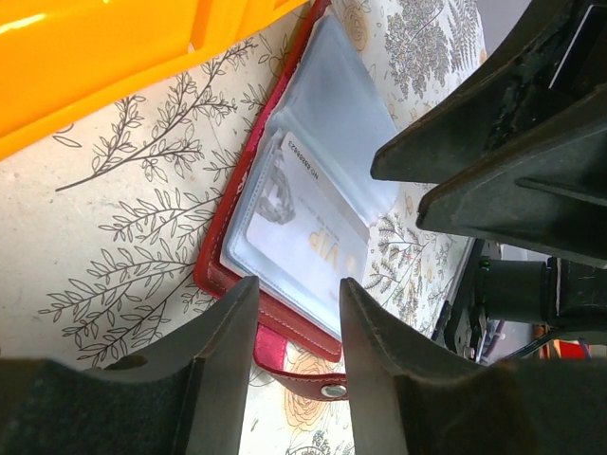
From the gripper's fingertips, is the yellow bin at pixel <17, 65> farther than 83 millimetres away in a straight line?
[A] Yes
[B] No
[A]
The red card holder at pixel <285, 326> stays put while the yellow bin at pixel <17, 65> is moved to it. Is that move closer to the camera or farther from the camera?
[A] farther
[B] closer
[A]
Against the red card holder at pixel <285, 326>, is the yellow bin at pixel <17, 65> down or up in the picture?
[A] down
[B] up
[B]
